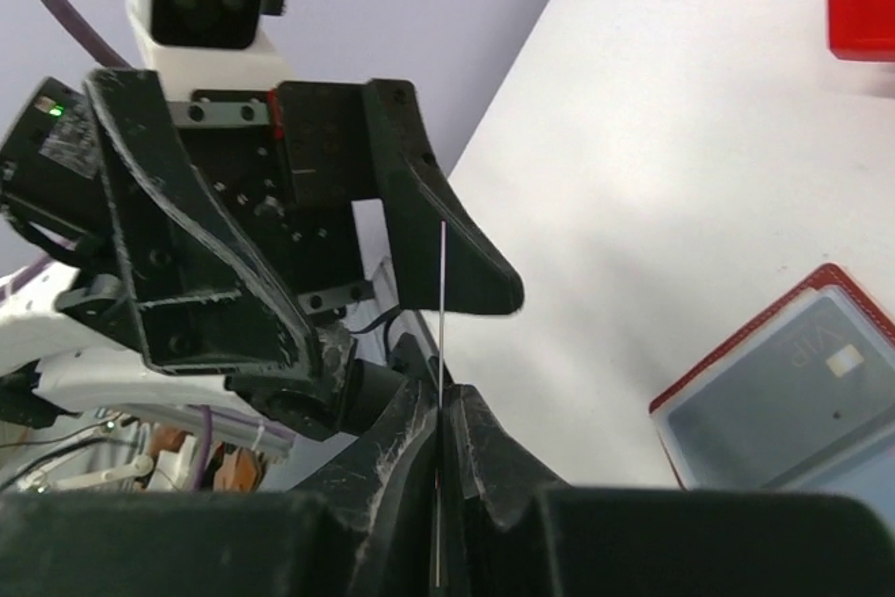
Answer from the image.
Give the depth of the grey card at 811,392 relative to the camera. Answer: About 22.2 cm
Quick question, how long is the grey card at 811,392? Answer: About 9.0 cm
